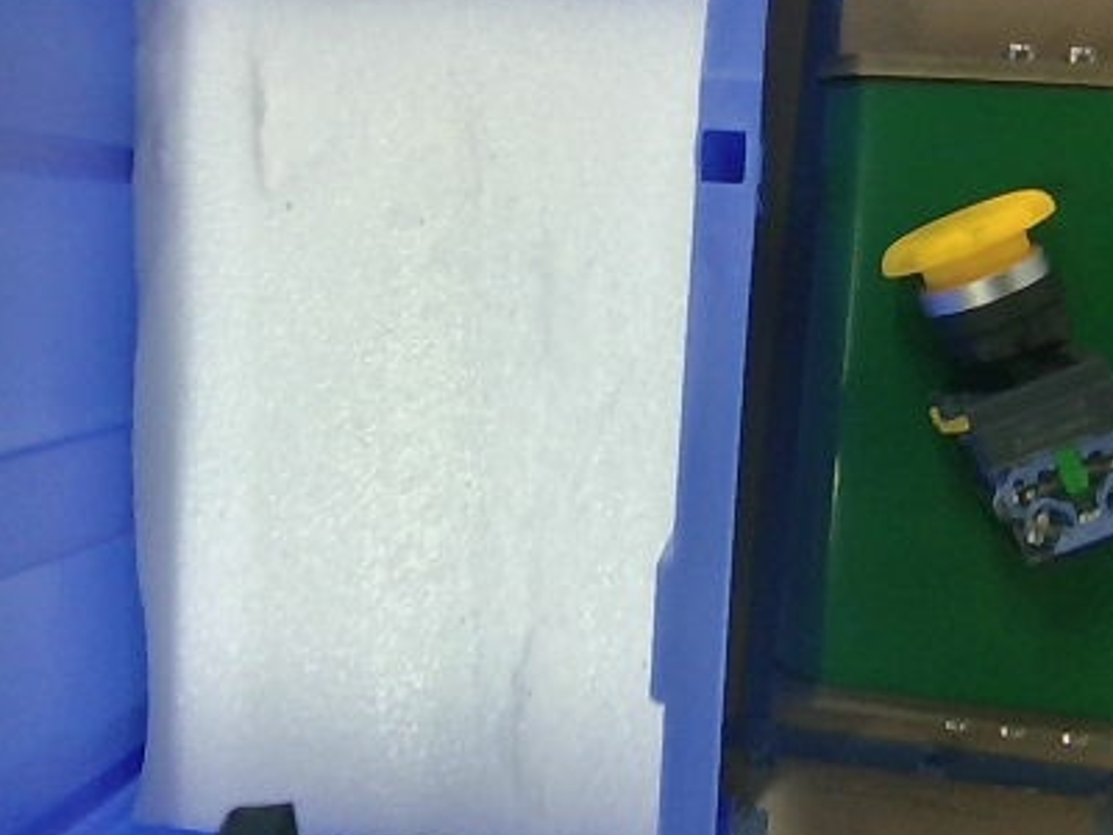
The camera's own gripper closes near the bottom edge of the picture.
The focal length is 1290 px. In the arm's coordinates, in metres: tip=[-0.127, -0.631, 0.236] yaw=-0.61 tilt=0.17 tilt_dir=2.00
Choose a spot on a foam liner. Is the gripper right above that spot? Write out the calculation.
Foam liner: at (418, 179)
Going straight down, the gripper lands at: (721, 644)
Offset right in the image ≈ -0.088 m
Offset up in the image ≈ 0.105 m
Image right, in the arm's axes = (cos(yaw), sin(yaw)) = (cos(-0.61), sin(-0.61)) = (0.820, -0.573)
Image up, in the arm's axes = (-sin(yaw), cos(yaw)) = (0.573, 0.820)
Move = offset right · image right + offset up · image up = -0.088 · (0.820, -0.573) + 0.105 · (0.573, 0.820) = (-0.012, 0.137) m
New position = tip + move = (-0.127, -0.631) + (-0.012, 0.137) = (-0.139, -0.494) m
Distance to move = √((-0.012)² + 0.137²) = 0.138 m
Lined up (within 0.02 m)? 0.138 ≥ 0.02, so no
